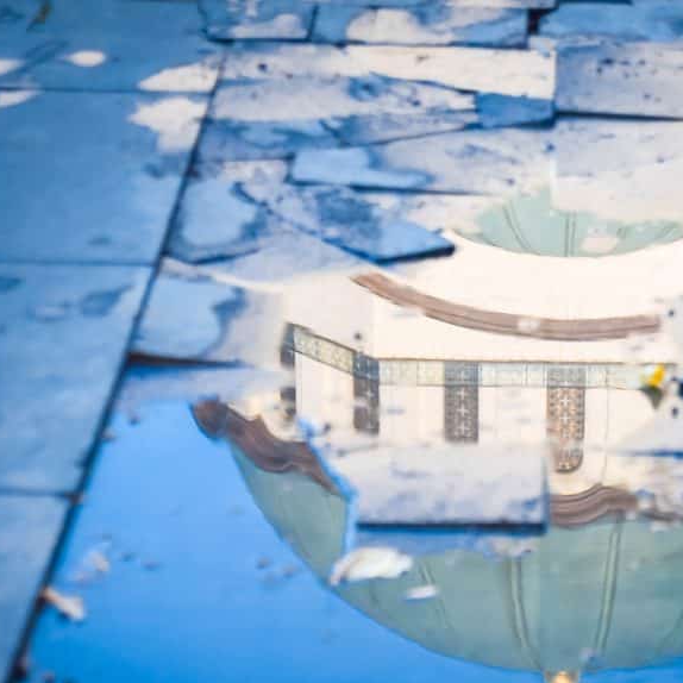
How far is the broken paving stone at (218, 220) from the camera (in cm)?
403.9
